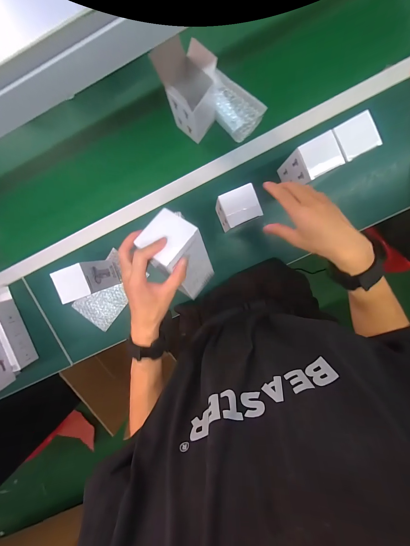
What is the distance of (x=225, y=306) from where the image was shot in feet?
1.611

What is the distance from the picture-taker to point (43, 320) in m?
0.734

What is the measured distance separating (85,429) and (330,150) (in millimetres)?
2001

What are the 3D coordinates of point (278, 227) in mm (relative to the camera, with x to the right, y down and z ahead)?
(118, -72, 381)

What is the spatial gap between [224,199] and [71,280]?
368 mm

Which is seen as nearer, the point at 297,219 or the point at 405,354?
the point at 405,354

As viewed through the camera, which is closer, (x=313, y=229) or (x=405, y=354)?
(x=405, y=354)

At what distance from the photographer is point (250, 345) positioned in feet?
1.127

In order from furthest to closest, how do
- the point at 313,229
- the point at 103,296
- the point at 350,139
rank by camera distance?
the point at 103,296
the point at 350,139
the point at 313,229

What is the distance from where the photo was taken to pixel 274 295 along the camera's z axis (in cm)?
47.4

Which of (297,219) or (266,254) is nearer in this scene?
(297,219)

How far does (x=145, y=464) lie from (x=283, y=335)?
0.728ft

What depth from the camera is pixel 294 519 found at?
0.167m

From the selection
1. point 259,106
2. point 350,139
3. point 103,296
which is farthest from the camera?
point 103,296

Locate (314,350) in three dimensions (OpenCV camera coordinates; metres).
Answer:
(0.133, 0.094, 0.289)

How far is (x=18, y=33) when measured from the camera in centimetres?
23.3

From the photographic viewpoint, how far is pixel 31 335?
0.725 meters

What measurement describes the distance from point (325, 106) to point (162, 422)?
0.761 meters

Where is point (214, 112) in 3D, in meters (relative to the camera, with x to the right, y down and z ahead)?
(0.022, -0.391, 0.579)

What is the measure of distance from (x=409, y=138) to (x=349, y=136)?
291 mm

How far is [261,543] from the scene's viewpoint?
161 mm

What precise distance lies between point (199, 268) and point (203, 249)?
44 mm

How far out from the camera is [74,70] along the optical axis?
22.9 cm
